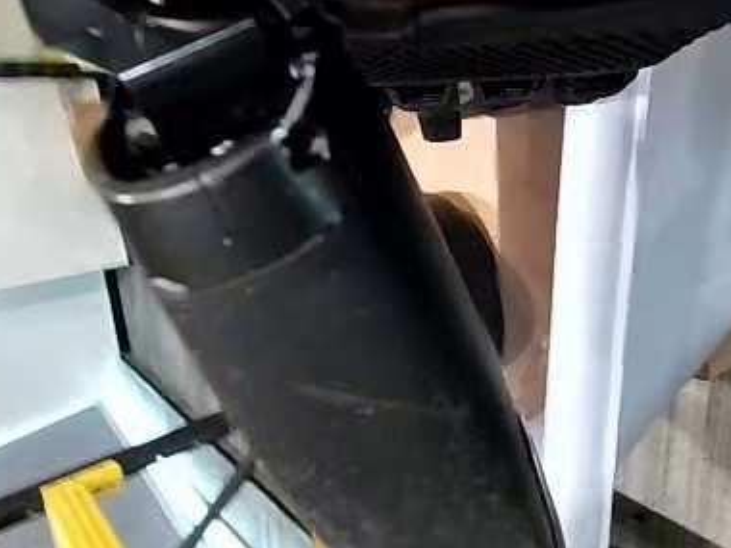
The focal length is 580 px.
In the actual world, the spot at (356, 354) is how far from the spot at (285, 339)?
Around 0.4 inches.

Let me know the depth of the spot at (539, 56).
Around 2.6 inches.

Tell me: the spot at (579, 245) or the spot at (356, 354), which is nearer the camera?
The spot at (356, 354).

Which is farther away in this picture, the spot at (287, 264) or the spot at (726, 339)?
The spot at (726, 339).

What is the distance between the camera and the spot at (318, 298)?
Around 2.8 inches.

